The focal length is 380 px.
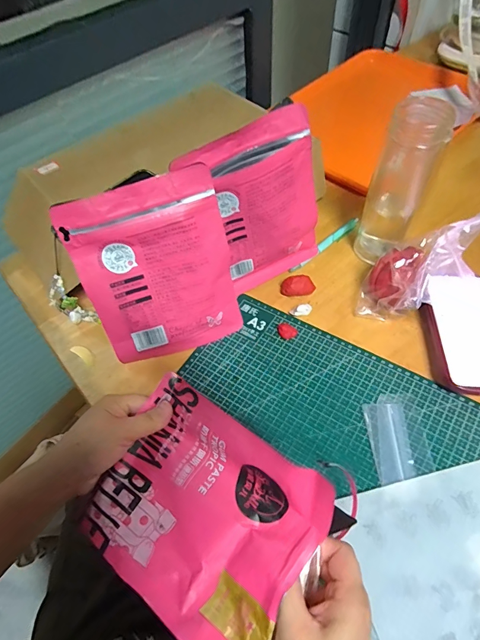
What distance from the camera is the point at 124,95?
0.620 m

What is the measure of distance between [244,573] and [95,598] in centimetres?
28.0

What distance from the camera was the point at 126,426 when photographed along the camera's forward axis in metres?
0.324

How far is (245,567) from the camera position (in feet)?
0.846

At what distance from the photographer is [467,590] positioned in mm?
308

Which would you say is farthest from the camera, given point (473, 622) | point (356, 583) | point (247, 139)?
point (247, 139)

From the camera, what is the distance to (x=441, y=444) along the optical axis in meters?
0.384

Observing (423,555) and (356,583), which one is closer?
(356,583)

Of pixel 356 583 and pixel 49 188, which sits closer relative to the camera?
pixel 356 583

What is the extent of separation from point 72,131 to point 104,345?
0.341 m

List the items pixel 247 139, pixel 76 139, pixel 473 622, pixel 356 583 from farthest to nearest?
pixel 76 139
pixel 247 139
pixel 473 622
pixel 356 583

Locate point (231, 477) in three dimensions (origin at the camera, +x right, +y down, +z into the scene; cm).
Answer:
(-0.7, 12.7, 29.6)

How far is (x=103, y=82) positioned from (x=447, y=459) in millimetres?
669

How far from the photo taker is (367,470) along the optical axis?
371 millimetres

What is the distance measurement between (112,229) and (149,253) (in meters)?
0.042

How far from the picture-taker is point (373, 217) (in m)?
0.510

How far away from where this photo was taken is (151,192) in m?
0.376

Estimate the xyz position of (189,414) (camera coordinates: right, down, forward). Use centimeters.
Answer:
(-4.5, 8.5, 33.1)

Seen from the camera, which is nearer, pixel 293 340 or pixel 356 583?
pixel 356 583

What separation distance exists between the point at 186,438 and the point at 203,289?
16.9 centimetres

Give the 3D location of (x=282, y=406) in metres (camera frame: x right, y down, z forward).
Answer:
(0.047, 0.097, 0.418)

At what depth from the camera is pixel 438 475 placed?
361 millimetres

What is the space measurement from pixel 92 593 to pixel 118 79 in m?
0.704
